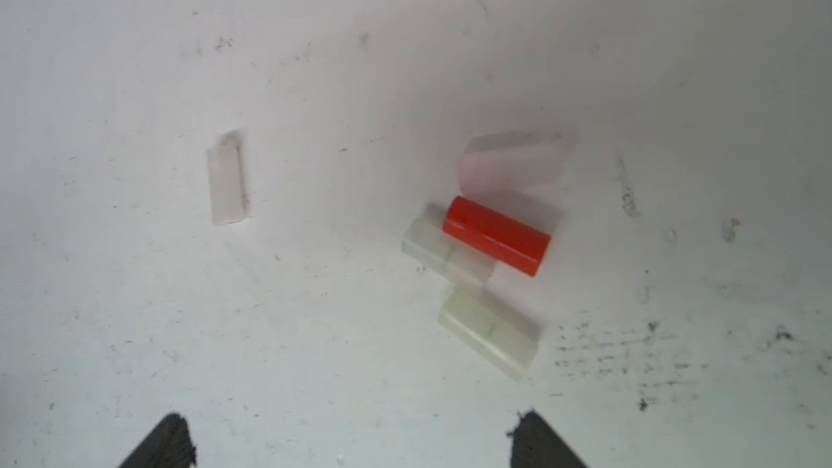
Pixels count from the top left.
Prompt: Pick the one closer to the gripper's fingertips: the lone cap seen at x=227, y=187 or the blurred cap seen at x=513, y=159?
A) the blurred cap
B) the lone cap
Response: A) the blurred cap

Prompt: Would translating the gripper in the image's +x direction increase its horizontal distance from the red cap seen at x=496, y=235?
A) Yes
B) No
Response: B) No

Prompt: To reach the red cap seen at x=496, y=235 in this image, which way should the blurred cap seen at x=513, y=159 go vertically?
A) down
B) up
Response: A) down

Prompt: Does a forward move of 3 cm take the gripper's fingertips past the red cap seen at x=496, y=235?
A) No
B) Yes
Response: A) No

